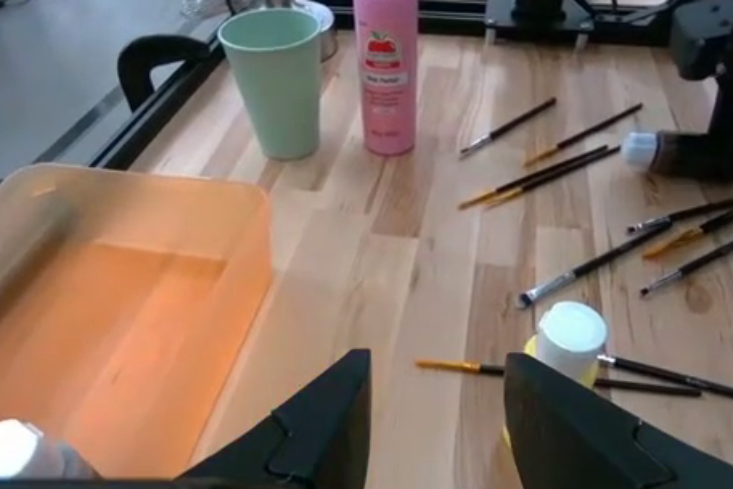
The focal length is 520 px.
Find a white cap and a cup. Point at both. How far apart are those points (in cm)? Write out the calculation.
White cap: pixel (571, 328), depth ≈ 21.7 cm
Cup: pixel (288, 115), depth ≈ 44.0 cm
Difference across the image ≈ 23.3 cm
Depth difference = 44.0 - 21.7 = 22.3 cm
Distance = √(difference across the image² + depth difference²) = √(23.3² + 22.3²) = 32.3 cm
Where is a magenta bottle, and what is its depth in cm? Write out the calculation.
Location: (384, 97)
Opposite edges: (360, 77), (417, 77)
Apparent size = 417 - 360 = 57 px
Actual size ≈ 4.6 cm
Depth = focal length × actual size / apparent size = 520 × 4.6 / 57 = 42.0 cm
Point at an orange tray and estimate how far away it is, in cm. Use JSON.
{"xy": [63, 320], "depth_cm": 35.3}
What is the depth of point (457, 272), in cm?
37.7
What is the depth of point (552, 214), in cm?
41.8
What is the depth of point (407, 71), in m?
0.424
